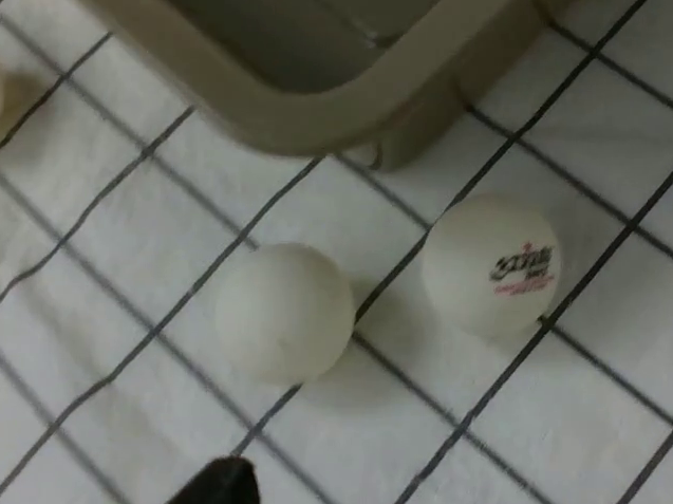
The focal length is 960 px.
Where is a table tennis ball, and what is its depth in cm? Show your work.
Location: (490, 253)
Edges: (427, 241), (555, 292)
Size in the image = √((555 - 427)² + (292 - 241)²) = 138 px
True size ≈ 3.8 cm
Distance = focal length × true size / size in the image = 960 × 3.8 / 138 = 26.4 cm
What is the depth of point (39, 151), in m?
0.334
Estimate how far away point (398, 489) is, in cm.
27.3
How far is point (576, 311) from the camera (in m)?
0.285
